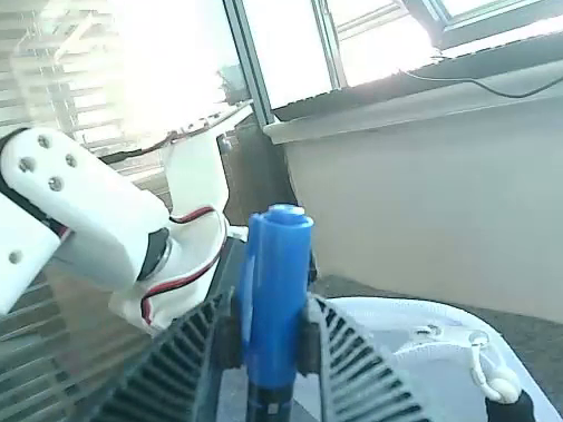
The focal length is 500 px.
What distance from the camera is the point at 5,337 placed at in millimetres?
658

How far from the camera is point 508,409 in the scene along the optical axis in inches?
7.36

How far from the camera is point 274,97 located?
80.6 cm

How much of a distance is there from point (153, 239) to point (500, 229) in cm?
47.0

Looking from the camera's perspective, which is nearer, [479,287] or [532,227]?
[532,227]

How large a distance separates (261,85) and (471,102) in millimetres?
383

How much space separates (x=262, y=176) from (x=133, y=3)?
0.309 metres

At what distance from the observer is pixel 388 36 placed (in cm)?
125.3

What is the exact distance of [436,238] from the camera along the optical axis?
2.091 ft

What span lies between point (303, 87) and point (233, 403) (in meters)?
0.510

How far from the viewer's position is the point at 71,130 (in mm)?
662

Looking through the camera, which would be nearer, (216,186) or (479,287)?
(216,186)

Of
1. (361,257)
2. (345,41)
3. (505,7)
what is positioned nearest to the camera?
(361,257)

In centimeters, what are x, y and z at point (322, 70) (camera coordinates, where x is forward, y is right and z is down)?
(86.1, 7.1, -24.1)

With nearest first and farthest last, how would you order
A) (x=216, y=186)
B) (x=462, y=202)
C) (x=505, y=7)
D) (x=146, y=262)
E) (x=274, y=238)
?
(x=274, y=238) → (x=146, y=262) → (x=216, y=186) → (x=462, y=202) → (x=505, y=7)

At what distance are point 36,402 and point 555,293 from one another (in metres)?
0.661

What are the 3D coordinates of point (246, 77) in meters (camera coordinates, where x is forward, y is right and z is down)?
(0.778, -0.053, -0.207)

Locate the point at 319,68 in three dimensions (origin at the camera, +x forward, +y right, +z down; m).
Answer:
(0.856, 0.065, -0.244)

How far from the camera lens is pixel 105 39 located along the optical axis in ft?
2.240

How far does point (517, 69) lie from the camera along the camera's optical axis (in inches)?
16.89

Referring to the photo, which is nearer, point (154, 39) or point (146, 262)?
point (146, 262)

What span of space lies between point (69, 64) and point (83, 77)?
22mm

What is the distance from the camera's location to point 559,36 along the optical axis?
0.400 m
